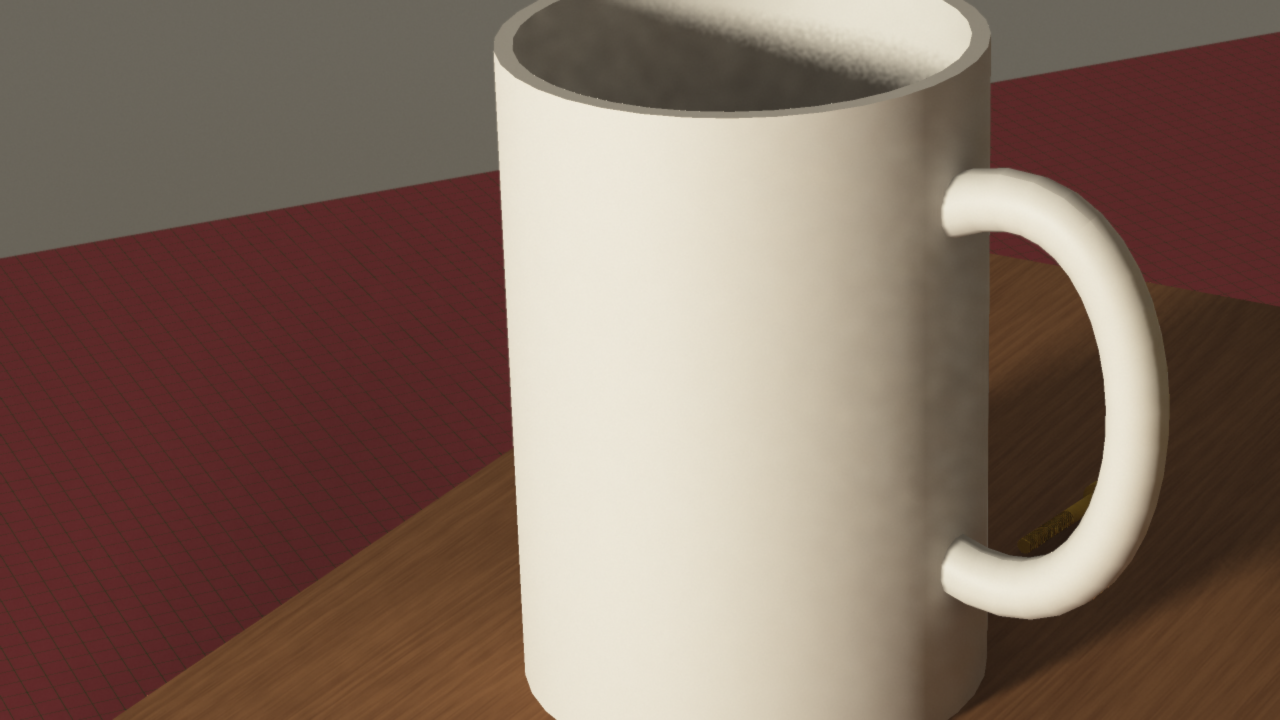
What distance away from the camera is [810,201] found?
0.55 m

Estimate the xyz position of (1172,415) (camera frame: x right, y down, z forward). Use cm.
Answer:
(10.4, 1.1, 70.6)

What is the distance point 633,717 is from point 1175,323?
0.21 meters

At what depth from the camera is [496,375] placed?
484.7cm

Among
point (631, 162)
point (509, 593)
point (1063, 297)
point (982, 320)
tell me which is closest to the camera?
point (631, 162)

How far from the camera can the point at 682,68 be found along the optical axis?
2.016 feet

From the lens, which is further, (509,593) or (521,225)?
(509,593)

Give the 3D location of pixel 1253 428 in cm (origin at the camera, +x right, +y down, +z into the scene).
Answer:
(11.9, 1.3, 69.9)

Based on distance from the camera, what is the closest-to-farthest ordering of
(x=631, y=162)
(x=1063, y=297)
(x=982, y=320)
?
(x=631, y=162) → (x=982, y=320) → (x=1063, y=297)

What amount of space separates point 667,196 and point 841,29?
0.08m

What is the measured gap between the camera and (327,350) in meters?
4.95

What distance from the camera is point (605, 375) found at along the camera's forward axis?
0.56 m

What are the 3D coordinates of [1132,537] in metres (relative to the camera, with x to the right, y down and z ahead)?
(0.077, 0.028, 0.563)

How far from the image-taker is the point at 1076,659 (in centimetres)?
61.4

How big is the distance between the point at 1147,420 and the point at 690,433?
70 millimetres

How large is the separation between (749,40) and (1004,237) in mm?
4668

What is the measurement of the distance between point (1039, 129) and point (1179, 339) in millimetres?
4974

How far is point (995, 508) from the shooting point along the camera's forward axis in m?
0.67

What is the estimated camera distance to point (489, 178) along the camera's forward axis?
5.55 metres

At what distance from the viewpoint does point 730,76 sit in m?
0.62

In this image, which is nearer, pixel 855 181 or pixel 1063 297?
pixel 855 181

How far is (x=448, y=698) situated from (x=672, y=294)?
0.10 m
